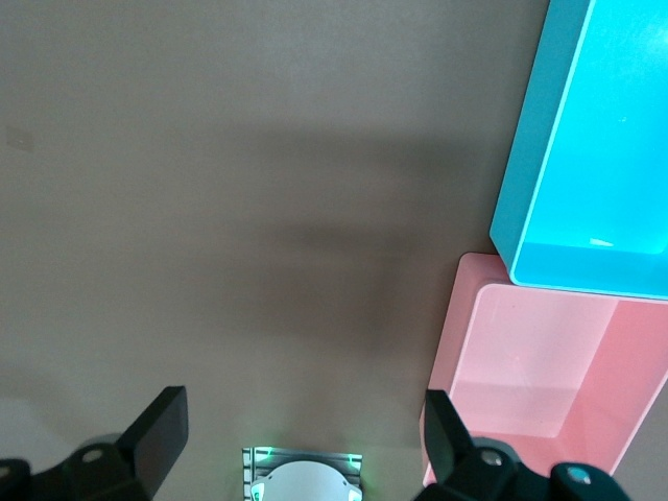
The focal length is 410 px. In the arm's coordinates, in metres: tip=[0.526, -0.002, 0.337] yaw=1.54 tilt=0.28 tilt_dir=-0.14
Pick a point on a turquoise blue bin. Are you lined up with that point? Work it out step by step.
Turquoise blue bin: at (543, 157)
Spot straight below the gripper: (332, 191)
Offset right in the picture ≈ 0.193 m
Offset up in the picture ≈ 0.057 m
Picture right, in the arm's axes = (cos(yaw), sin(yaw)) = (cos(1.54), sin(1.54)) = (0.031, 1.000)
Picture up, in the arm's axes = (-sin(yaw), cos(yaw)) = (-1.000, 0.031)
Move = offset right · picture right + offset up · picture up = 0.193 · (0.031, 1.000) + 0.057 · (-1.000, 0.031) = (-0.051, 0.195) m
Goal = tip + move = (0.526, -0.002) + (-0.051, 0.195) = (0.475, 0.193) m
Length of the move = √((-0.051)² + 0.195²) = 0.202 m
Lined up (within 0.02 m)? 0.202 ≥ 0.02, so no
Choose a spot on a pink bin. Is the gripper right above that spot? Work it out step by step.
Pink bin: at (458, 344)
Spot straight below the gripper: (332, 191)
Offset right in the picture ≈ 0.146 m
Offset up in the picture ≈ -0.162 m
Picture right, in the arm's axes = (cos(yaw), sin(yaw)) = (cos(1.54), sin(1.54)) = (0.031, 1.000)
Picture up, in the arm's axes = (-sin(yaw), cos(yaw)) = (-1.000, 0.031)
Move = offset right · picture right + offset up · picture up = 0.146 · (0.031, 1.000) + (-0.162) · (-1.000, 0.031) = (0.167, 0.141) m
Goal = tip + move = (0.526, -0.002) + (0.167, 0.141) = (0.693, 0.139) m
Length of the move = √(0.167² + 0.141²) = 0.219 m
Lined up (within 0.02 m)? 0.219 ≥ 0.02, so no
